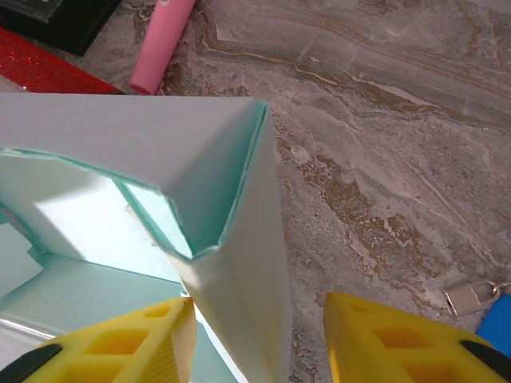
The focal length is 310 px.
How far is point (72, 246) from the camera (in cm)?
16.2
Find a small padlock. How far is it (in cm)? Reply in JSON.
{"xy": [471, 297], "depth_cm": 19.6}
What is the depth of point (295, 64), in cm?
26.7
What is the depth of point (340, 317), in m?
0.08
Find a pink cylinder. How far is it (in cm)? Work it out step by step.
Location: (160, 44)
Edge pixels: (144, 38), (174, 49)
Size in pixels = √((174 − 144)² + (49 − 38)²) = 32 px
Physical size ≈ 2.6 cm
Depth = focal length × physical size / size in pixels = 310 × 2.6 / 32 = 25.2 cm
